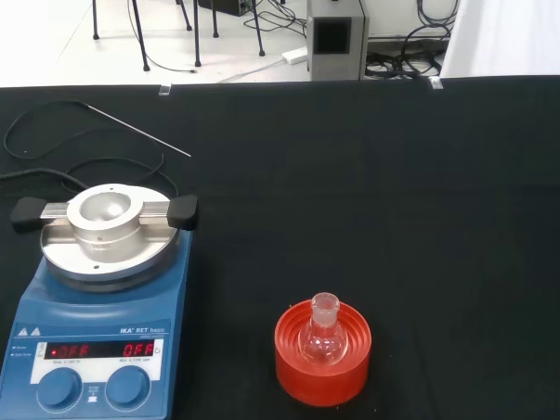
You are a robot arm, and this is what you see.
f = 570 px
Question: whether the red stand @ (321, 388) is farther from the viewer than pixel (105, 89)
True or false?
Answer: false

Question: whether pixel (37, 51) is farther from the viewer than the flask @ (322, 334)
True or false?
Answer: true

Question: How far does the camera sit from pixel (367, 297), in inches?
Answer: 25.8 inches

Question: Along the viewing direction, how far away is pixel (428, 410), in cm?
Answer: 54.6 centimeters

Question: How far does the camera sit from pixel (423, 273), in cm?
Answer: 68.4 centimeters

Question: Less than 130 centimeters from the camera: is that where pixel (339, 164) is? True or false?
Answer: true

